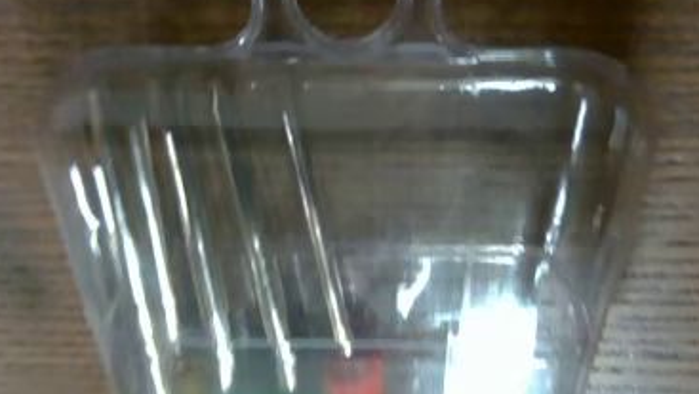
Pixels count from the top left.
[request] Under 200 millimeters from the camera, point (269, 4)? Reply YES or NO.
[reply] YES
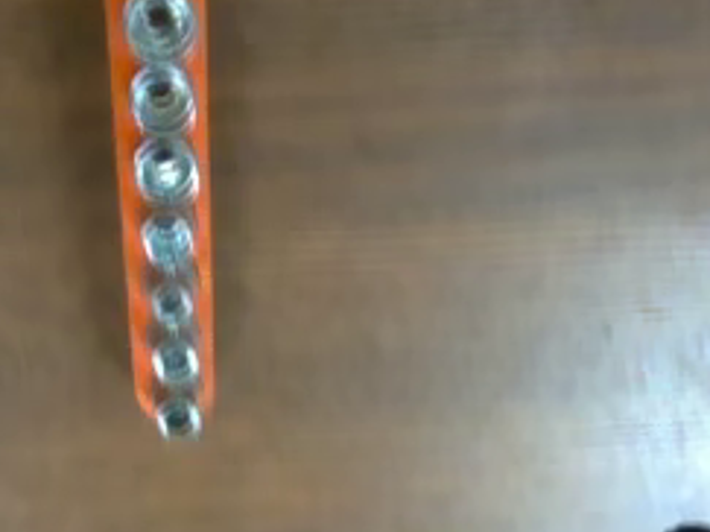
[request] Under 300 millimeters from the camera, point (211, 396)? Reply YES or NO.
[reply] YES
